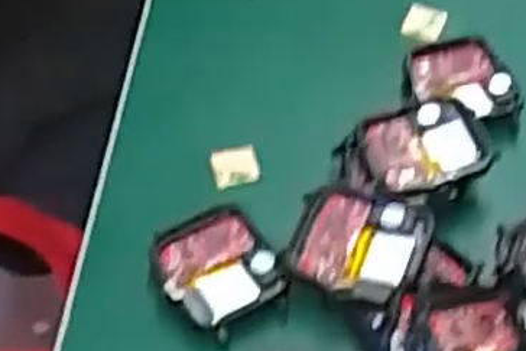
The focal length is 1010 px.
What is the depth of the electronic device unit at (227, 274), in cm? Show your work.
Opposite edges: (181, 224), (251, 316)
True span ~ 3.9 cm
Apparent span = sqrt((251 - 181)**2 + (316 - 224)**2) = 116 px
Distance from the camera = focal length * true span / apparent span = 1010 * 3.9 / 116 = 34.0 cm
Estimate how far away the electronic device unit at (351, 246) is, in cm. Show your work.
Opposite edges: (295, 233), (424, 258)
True span ~ 4.3 cm
Apparent span = sqrt((424 - 295)**2 + (258 - 233)**2) = 131 px
Distance from the camera = focal length * true span / apparent span = 1010 * 4.3 / 131 = 33.2 cm
